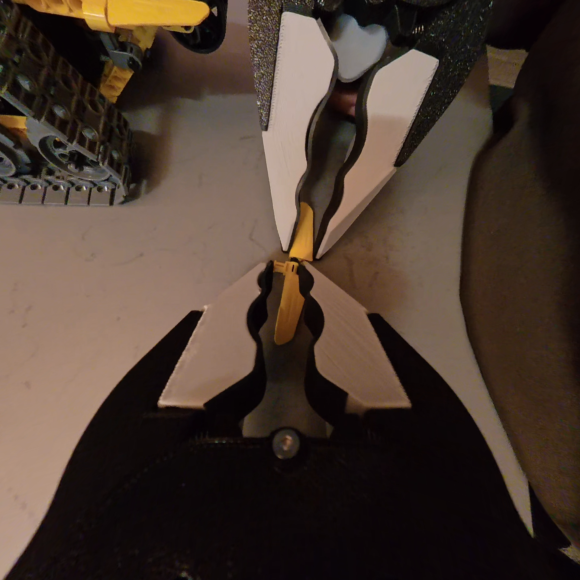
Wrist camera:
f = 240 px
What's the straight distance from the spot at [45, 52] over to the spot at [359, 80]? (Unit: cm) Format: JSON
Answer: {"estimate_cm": 15.1}
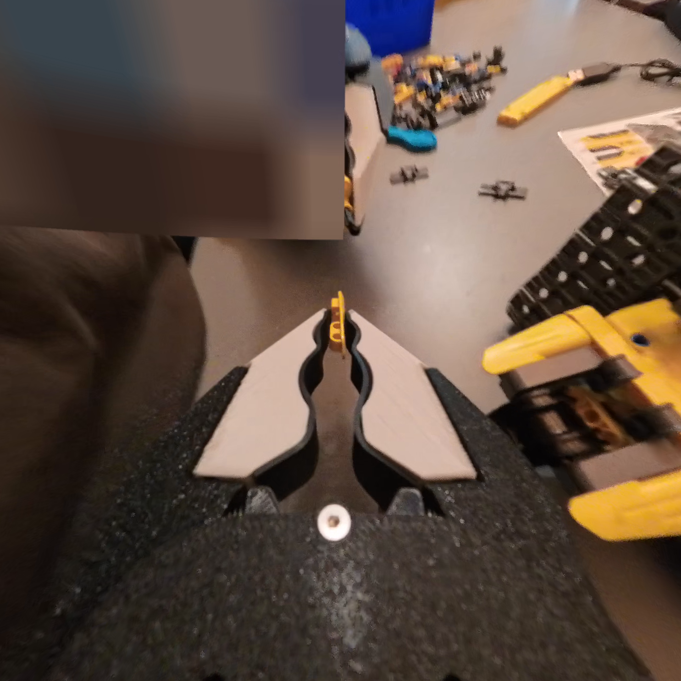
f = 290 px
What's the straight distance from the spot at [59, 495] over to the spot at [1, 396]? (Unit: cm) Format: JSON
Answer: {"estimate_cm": 5.3}
